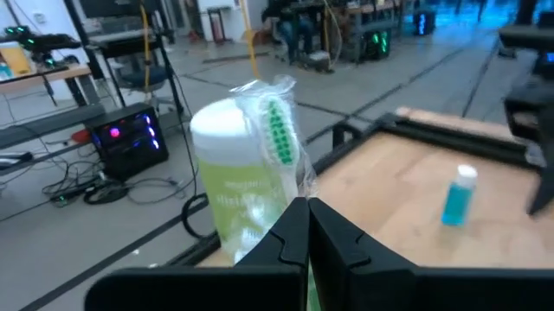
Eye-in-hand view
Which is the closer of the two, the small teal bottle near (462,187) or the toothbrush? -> the toothbrush
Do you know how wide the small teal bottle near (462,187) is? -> 2.8 cm
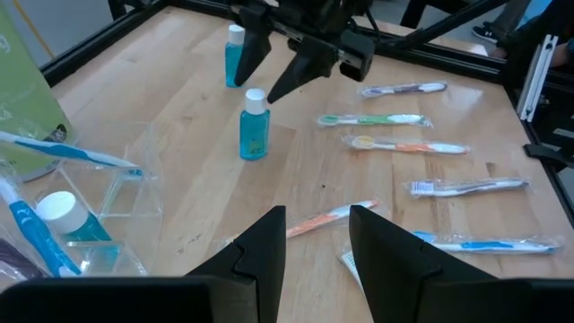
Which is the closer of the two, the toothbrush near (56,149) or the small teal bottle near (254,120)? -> the toothbrush
